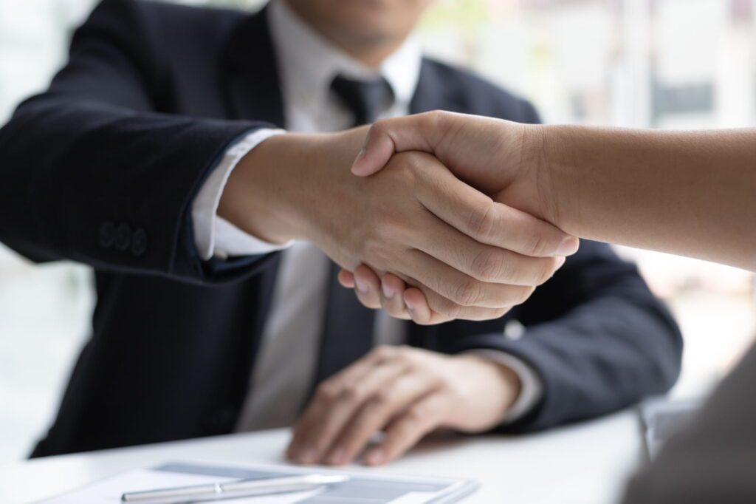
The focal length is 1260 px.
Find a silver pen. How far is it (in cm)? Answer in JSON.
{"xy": [232, 488], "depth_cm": 70.9}
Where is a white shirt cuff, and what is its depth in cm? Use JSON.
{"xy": [210, 199], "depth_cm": 79.6}
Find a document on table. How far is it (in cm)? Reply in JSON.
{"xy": [320, 495], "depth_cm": 71.1}
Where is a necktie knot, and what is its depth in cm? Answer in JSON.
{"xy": [363, 97], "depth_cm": 112.1}
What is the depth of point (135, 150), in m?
0.817
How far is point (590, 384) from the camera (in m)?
0.944
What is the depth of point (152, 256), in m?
0.801
